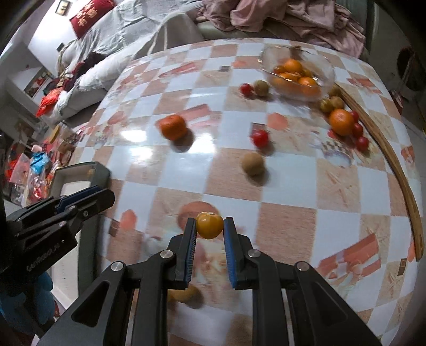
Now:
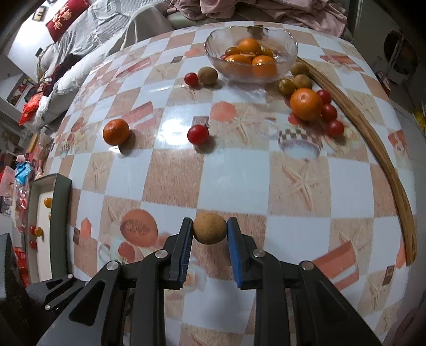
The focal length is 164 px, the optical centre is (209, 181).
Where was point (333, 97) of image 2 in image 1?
[359, 116]
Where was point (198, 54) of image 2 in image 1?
[244, 66]
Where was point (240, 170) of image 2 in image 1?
[295, 171]
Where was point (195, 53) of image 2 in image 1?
[241, 65]
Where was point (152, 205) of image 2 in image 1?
[216, 198]
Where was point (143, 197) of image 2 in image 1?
[205, 190]
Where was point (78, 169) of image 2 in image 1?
[120, 161]
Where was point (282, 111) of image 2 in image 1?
[323, 126]
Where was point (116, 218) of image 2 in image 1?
[171, 210]
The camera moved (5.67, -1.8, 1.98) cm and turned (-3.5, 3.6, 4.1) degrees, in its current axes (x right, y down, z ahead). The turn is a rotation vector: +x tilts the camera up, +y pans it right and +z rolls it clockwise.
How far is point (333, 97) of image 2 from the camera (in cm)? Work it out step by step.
Same point in image 1: (359, 116)
Lens distortion: too large to triangulate
Depth ≈ 14.5 cm
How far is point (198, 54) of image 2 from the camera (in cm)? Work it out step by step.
Same point in image 1: (244, 66)
Lens distortion: too large to triangulate
Depth ≈ 22.7 cm
